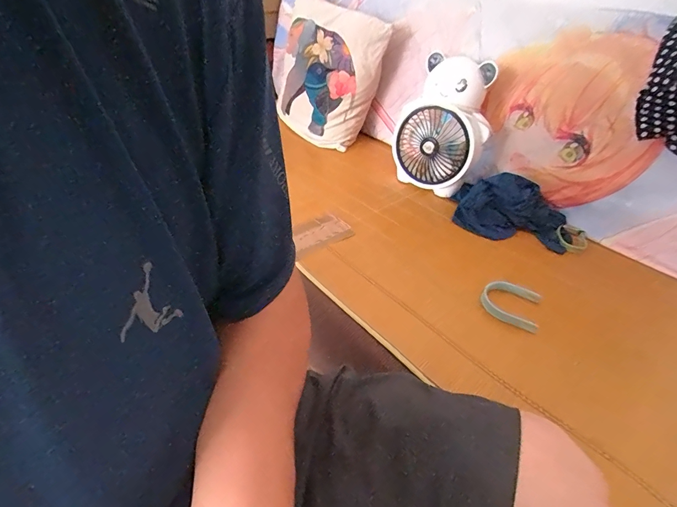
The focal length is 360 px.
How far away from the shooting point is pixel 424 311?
596 mm

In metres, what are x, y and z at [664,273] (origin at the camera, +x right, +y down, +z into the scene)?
(0.649, 0.041, 0.714)

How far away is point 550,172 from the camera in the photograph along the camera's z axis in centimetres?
83.0

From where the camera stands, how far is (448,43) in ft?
3.102

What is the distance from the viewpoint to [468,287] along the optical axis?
0.653 meters

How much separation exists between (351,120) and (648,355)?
0.894 m

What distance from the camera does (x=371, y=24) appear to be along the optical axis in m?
0.967

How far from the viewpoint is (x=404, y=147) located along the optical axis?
3.130 feet

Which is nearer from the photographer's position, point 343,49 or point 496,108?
point 496,108

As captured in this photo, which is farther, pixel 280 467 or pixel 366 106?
pixel 366 106

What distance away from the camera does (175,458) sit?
0.258 m

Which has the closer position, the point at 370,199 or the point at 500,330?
the point at 500,330

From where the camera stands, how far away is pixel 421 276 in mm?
672

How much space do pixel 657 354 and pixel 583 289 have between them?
0.154 metres

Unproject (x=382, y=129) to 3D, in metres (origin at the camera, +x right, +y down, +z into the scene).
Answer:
(0.142, -0.395, 1.149)

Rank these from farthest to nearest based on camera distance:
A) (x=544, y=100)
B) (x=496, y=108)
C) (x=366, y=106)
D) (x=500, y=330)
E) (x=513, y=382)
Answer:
(x=366, y=106) → (x=496, y=108) → (x=544, y=100) → (x=500, y=330) → (x=513, y=382)

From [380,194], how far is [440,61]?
0.329 metres

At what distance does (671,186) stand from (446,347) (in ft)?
1.739

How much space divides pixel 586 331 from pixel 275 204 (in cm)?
58.8

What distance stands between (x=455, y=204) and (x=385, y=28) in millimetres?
493

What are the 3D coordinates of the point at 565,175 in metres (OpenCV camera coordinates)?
(0.511, -0.176, 0.807)

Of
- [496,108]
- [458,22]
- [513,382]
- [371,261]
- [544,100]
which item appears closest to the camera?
[513,382]

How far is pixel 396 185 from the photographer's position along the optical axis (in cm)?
97.6
